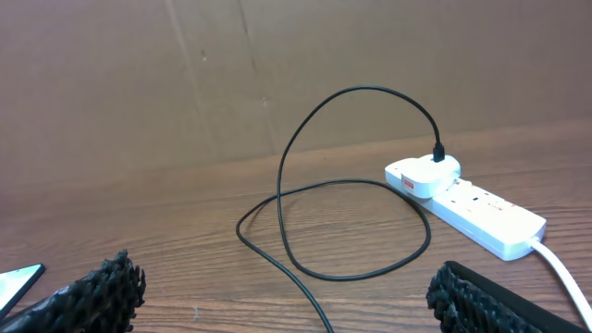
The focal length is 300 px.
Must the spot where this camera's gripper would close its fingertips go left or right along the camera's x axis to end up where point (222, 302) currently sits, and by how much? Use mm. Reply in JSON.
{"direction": "left", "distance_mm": 76}

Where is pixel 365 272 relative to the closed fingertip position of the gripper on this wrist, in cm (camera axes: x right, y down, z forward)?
(7.8, 8.0, 22.5)

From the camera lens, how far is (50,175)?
2.578ft

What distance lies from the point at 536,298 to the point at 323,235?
0.711ft

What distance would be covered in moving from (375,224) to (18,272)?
1.685 feet

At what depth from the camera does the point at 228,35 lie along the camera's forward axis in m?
0.568

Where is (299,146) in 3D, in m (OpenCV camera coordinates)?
(0.013, -0.040, 0.644)

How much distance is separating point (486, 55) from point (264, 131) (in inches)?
17.13

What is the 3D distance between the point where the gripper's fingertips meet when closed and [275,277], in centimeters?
26.1

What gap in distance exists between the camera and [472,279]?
80 mm

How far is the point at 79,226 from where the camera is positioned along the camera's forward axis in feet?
1.787

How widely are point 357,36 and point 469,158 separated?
0.929ft

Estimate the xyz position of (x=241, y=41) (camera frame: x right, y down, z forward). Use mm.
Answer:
(-98, -236, 570)

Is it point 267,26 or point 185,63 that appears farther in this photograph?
point 185,63

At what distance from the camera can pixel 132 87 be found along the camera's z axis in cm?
64.4

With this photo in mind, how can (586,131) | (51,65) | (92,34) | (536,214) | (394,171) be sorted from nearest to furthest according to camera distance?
(536,214) → (394,171) → (586,131) → (92,34) → (51,65)

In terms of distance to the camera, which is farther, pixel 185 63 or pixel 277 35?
pixel 185 63

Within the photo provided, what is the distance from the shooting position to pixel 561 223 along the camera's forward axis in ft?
1.068

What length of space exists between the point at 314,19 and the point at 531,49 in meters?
0.373

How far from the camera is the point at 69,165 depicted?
761 millimetres

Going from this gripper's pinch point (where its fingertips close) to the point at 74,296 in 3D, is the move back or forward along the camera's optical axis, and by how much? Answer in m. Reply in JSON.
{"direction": "back", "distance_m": 0.027}

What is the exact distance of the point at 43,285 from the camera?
1.343 ft

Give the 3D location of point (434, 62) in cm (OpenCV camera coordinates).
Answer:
(25.3, -18.4, 53.6)

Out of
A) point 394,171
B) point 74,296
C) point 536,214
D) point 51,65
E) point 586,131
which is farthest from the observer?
point 51,65

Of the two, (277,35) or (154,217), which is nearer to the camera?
(154,217)

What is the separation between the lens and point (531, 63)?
515 millimetres

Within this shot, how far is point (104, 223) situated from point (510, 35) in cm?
77.6
